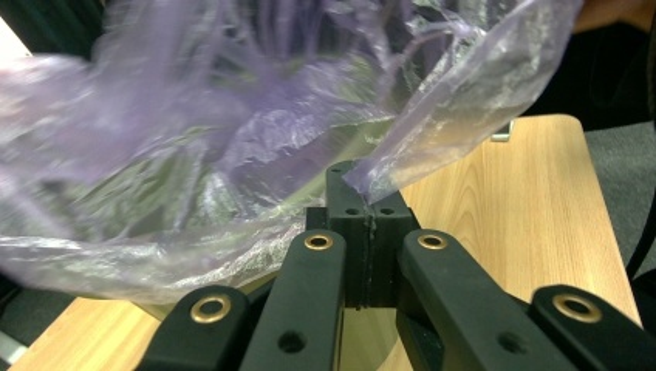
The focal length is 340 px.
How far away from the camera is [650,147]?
1240mm

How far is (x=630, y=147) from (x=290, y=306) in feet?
5.52

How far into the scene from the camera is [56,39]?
1.97 metres

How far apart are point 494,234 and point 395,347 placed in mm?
145

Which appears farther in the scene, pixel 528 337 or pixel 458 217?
pixel 458 217

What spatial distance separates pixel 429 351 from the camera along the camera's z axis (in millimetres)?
68

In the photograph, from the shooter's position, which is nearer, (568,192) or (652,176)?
(568,192)

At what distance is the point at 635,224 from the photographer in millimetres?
1034

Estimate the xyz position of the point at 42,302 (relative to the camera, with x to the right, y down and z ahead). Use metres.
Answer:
(-1.335, 0.545, 1.558)

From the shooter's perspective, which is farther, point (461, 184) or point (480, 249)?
point (461, 184)

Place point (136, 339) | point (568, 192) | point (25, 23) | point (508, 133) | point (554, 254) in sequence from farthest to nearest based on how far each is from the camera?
1. point (25, 23)
2. point (508, 133)
3. point (136, 339)
4. point (568, 192)
5. point (554, 254)

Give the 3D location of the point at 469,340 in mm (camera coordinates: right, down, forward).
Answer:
(21, 23, 50)

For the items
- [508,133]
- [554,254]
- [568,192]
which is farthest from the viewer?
[508,133]

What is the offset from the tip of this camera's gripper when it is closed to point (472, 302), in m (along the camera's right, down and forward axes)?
(0.015, 0.018, -0.054)

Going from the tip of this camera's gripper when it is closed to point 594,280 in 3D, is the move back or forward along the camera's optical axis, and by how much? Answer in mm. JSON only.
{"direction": "forward", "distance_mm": 150}

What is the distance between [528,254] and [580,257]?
3.8 centimetres

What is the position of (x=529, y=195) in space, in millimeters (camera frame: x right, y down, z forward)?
(207, 10, 343)

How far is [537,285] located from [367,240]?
0.837 feet

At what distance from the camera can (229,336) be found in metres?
0.05

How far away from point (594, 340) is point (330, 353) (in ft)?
0.13

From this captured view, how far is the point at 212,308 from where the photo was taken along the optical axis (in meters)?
0.06

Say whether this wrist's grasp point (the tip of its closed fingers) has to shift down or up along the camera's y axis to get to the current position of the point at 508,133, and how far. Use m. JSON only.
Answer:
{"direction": "up", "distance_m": 0.068}

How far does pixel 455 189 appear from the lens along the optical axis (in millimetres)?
384

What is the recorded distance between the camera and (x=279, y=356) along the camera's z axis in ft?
0.16

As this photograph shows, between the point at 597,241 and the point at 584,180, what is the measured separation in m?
0.08

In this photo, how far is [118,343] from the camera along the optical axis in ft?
1.21

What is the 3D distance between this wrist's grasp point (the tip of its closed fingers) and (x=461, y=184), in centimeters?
31.0
